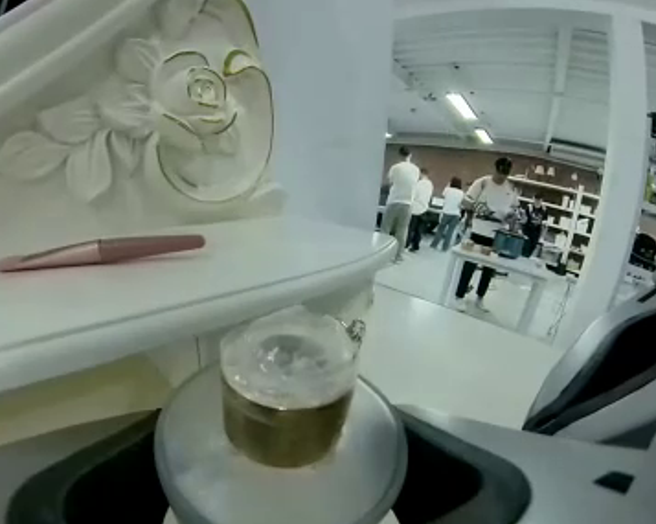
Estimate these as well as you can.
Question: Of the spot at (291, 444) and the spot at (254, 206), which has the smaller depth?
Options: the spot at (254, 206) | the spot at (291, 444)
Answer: the spot at (291, 444)

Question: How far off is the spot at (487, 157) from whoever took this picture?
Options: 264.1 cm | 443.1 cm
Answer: 443.1 cm

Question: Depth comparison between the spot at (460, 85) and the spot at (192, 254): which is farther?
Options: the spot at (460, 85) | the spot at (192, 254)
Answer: the spot at (460, 85)

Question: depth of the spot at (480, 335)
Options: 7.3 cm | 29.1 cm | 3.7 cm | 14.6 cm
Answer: 29.1 cm

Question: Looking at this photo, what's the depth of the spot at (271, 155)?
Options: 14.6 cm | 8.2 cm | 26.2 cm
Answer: 26.2 cm

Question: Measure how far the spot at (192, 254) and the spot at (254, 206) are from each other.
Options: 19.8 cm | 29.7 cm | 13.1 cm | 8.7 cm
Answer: 13.1 cm

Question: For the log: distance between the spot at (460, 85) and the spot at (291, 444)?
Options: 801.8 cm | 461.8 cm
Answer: 461.8 cm

